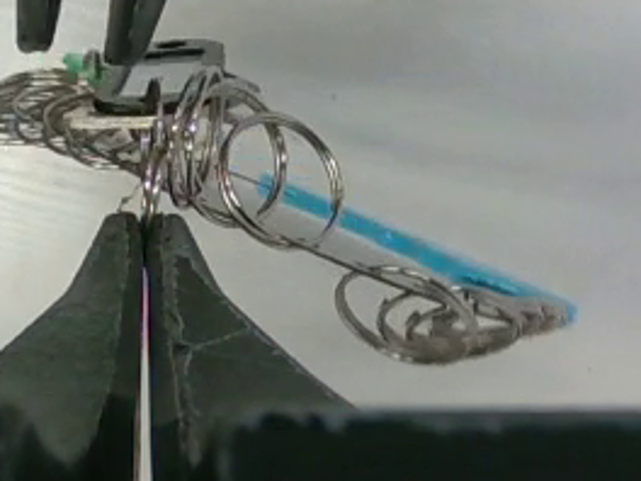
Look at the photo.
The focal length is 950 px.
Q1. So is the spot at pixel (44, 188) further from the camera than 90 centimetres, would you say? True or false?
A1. False.

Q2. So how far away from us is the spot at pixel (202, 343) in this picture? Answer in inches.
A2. 3.7 inches or so.

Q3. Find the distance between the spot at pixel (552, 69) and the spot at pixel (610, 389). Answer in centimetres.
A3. Roughly 12.3 centimetres in a straight line.

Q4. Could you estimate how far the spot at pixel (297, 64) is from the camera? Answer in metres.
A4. Somewhere near 0.344 metres.

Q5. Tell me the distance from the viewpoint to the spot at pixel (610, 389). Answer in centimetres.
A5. Somewhere near 38.5 centimetres.

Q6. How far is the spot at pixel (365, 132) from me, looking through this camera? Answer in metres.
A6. The camera is 0.352 metres from the spot at pixel (365, 132).

